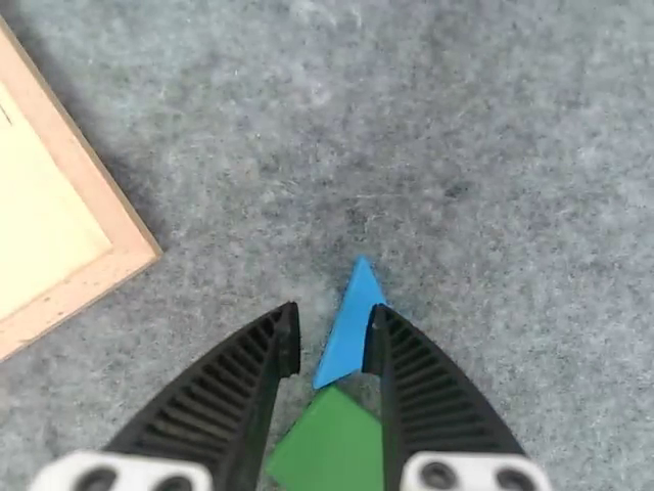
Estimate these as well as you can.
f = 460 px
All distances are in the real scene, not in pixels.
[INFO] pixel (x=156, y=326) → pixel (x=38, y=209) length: 2.2 in
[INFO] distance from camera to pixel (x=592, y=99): 6.8 in
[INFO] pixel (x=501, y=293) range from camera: 6.7 in
